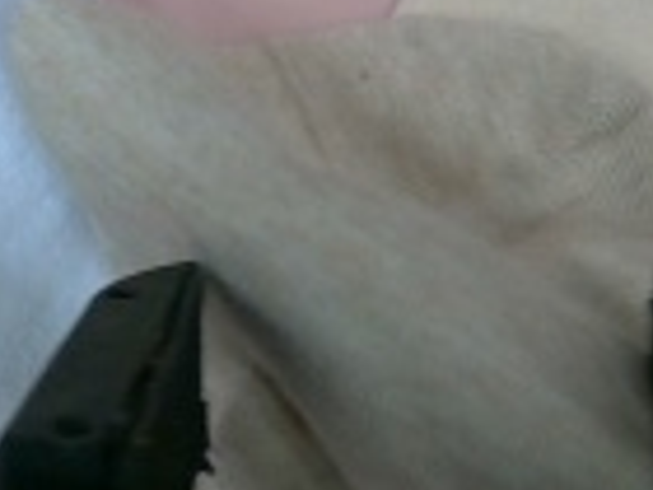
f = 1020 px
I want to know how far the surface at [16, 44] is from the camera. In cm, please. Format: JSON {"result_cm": 12.0}
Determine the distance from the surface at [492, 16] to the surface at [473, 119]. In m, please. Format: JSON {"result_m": 0.020}
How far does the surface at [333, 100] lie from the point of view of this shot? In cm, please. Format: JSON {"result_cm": 13.3}
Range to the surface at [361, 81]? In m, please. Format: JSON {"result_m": 0.134}
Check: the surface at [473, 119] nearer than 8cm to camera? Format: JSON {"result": false}
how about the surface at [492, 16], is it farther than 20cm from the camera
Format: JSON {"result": false}
